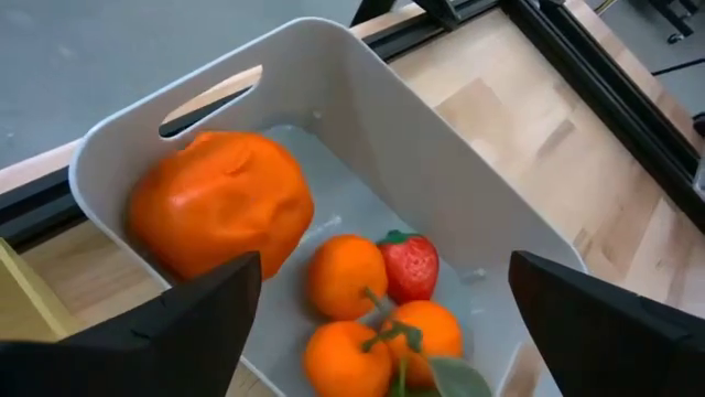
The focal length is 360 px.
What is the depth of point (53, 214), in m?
0.159
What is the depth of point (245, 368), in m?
0.177
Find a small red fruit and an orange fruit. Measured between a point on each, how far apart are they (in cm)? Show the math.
Small red fruit: pixel (410, 254), depth ≈ 20.7 cm
Orange fruit: pixel (348, 371), depth ≈ 15.9 cm
Offset across the image ≈ 5.7 cm
Depth offset = 20.7 − 15.9 = 4.8 cm
Total distance = √(offset across the image² + depth offset²) = √(5.7² + 4.8²) = 7.5 cm
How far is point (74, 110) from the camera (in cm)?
101.1
